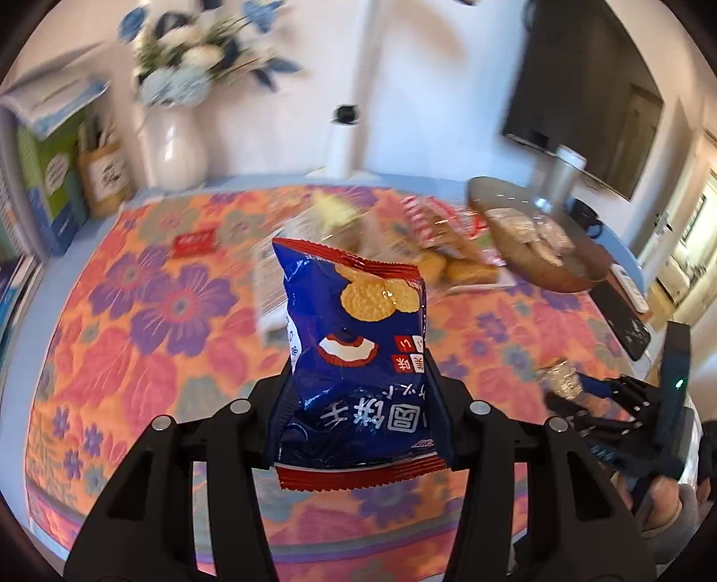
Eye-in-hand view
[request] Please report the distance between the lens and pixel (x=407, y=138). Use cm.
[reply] 50.2 centimeters
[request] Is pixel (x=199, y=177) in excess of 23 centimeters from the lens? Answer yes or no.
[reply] yes
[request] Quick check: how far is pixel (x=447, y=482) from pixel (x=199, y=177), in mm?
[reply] 504 millimeters
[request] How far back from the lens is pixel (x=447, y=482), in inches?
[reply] 6.3 inches
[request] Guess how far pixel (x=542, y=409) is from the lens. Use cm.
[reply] 21.7 centimeters
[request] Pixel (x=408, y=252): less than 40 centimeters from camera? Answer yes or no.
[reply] yes
